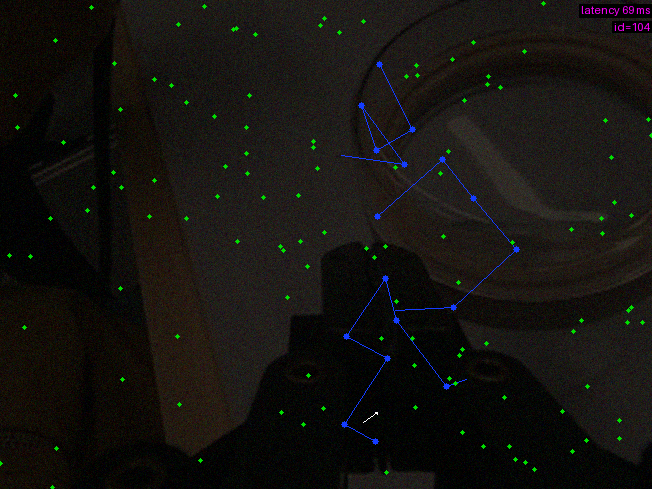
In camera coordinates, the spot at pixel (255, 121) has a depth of 27.8 cm.
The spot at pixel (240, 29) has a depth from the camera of 32.0 cm.
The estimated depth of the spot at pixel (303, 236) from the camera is 23.6 cm.
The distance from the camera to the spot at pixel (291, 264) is 23.0 cm.
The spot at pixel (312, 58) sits 29.0 cm from the camera.
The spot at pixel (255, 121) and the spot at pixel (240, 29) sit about 7.9 cm from each other.
